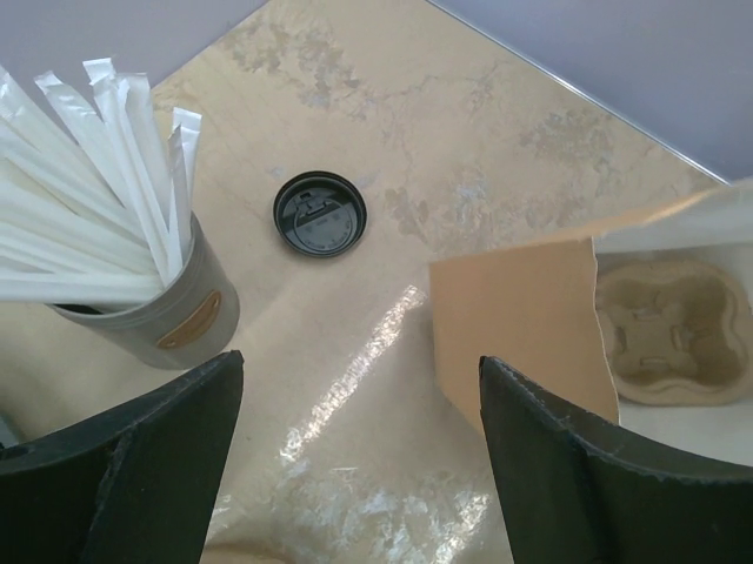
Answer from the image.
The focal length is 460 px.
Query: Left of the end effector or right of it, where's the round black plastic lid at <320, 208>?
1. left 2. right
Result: 1. left
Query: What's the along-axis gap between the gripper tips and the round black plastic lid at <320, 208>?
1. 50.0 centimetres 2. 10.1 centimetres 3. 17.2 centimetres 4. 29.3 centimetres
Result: 4. 29.3 centimetres
